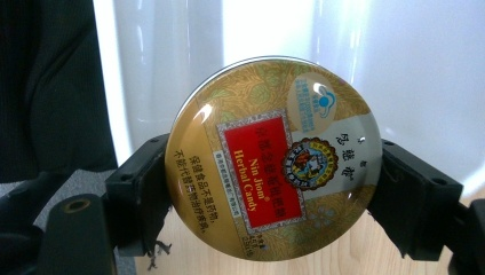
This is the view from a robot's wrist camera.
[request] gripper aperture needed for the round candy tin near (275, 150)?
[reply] 6.7 centimetres.
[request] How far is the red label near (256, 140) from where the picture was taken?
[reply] 7.4 centimetres.
